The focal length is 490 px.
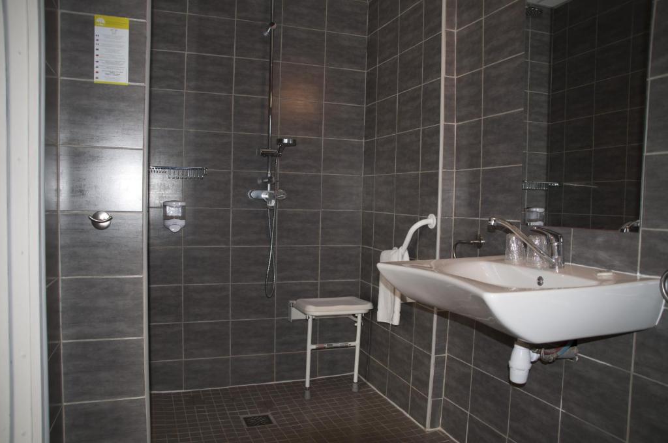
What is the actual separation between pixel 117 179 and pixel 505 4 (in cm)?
191

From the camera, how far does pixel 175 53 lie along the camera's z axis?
3.04 meters

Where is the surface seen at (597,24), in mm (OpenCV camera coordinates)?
(987, -740, 1842)

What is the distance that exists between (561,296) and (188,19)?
2.70m

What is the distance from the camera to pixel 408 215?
2.91 metres

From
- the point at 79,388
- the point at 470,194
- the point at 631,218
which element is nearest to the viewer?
the point at 631,218

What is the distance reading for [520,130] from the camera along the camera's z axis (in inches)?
87.0

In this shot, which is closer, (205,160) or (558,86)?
(558,86)

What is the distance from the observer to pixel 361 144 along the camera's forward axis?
3508 mm

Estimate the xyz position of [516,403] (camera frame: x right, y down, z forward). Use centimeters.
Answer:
(81, 81, 219)

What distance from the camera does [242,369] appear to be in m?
3.26

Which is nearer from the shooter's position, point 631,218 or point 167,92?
point 631,218

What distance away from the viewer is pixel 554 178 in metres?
2.03

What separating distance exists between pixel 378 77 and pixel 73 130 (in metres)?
1.99

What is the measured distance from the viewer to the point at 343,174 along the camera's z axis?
3.46m

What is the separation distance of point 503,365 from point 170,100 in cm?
241

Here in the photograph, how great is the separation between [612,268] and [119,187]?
75.7 inches

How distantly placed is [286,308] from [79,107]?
73.3 inches

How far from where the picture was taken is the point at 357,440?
8.39ft

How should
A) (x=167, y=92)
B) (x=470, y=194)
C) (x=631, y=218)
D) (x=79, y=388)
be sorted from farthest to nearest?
(x=167, y=92) > (x=470, y=194) > (x=79, y=388) > (x=631, y=218)

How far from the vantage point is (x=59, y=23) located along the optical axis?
1.92m

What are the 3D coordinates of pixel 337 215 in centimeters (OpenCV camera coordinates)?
(3, -4, 346)

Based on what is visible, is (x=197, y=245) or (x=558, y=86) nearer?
(x=558, y=86)
